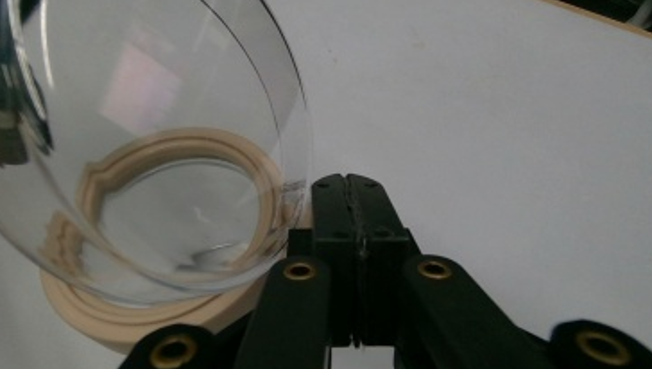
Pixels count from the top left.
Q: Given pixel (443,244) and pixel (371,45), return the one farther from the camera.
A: pixel (371,45)
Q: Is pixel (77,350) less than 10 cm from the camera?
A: no
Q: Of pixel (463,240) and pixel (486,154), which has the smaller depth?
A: pixel (463,240)
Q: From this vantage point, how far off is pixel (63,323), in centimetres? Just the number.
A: 19.7
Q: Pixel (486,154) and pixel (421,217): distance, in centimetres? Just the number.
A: 6.5
